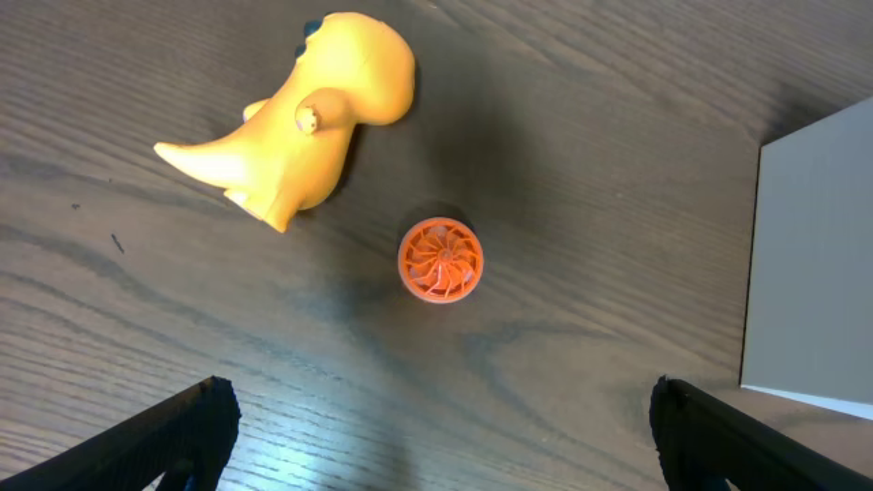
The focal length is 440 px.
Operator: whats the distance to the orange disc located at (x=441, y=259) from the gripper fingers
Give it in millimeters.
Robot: 166
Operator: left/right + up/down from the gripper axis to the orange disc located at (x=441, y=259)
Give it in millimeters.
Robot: 1 to the right and 49 down
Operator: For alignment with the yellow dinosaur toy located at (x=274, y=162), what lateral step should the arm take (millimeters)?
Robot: 84 to the left
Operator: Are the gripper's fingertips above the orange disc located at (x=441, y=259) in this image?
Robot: no
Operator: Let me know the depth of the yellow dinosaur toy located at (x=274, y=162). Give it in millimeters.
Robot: 224
